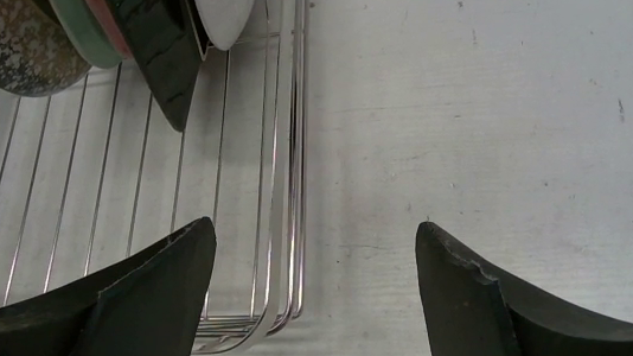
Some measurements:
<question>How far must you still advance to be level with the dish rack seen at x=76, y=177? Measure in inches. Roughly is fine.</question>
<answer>about 6 inches</answer>
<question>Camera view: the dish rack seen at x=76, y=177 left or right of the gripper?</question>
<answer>left</answer>
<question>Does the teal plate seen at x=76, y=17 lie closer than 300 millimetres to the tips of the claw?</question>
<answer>yes</answer>
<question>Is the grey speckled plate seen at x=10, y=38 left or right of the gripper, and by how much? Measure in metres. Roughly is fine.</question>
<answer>0.16 metres to the left</answer>
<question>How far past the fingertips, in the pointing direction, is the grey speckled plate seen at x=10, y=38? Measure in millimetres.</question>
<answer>about 119 millimetres</answer>
